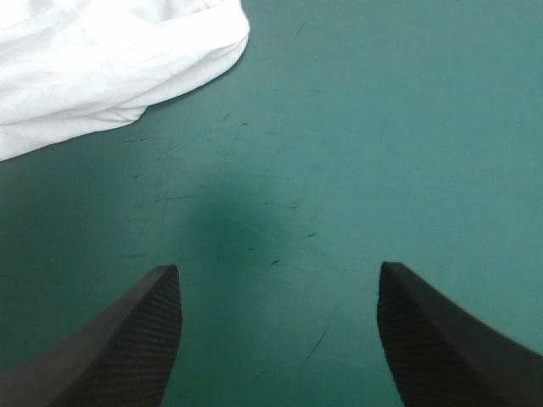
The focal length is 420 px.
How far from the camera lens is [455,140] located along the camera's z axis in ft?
1.036

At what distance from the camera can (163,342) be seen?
0.106 metres

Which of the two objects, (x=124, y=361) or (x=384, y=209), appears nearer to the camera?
(x=124, y=361)

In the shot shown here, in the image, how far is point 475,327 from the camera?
84 millimetres

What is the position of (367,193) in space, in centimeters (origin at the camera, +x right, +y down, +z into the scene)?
(7.1, 0.7, 30.7)

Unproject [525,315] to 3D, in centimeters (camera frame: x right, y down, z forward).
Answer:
(19.3, 9.9, 32.0)

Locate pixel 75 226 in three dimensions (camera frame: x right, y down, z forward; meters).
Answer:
(-0.130, 0.029, 0.283)

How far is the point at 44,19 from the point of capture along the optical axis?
0.281 meters

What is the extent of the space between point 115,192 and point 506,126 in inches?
11.44

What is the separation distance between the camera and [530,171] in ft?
1.058

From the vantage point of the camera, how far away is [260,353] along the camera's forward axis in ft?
0.973

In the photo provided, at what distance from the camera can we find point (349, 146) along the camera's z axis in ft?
1.005

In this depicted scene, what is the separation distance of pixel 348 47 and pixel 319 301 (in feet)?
0.607

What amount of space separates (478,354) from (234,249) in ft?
0.755

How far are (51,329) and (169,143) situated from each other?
14.5 centimetres

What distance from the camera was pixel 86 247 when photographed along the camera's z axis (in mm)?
283

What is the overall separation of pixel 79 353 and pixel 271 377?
9.74 inches

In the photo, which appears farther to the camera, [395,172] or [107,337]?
[395,172]

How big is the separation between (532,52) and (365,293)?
0.224 metres

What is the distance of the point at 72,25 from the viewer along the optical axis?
283 millimetres
